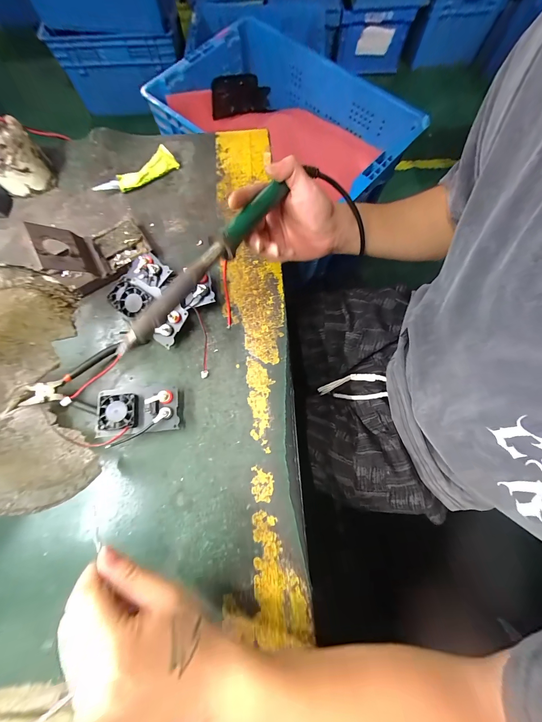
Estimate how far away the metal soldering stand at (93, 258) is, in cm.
36.7
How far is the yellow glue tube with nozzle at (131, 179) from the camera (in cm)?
43.0
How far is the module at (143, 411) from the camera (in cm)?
33.1
